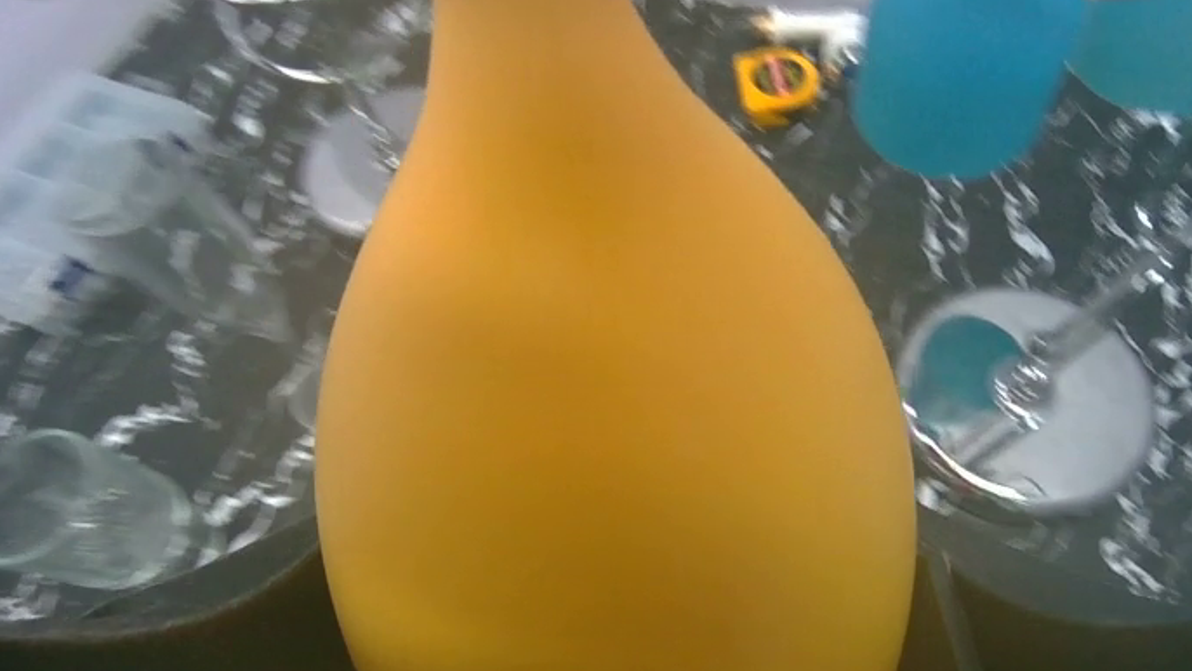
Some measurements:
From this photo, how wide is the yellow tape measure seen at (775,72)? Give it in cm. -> ~6.0 cm.
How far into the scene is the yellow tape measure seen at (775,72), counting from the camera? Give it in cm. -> ~56.0 cm.
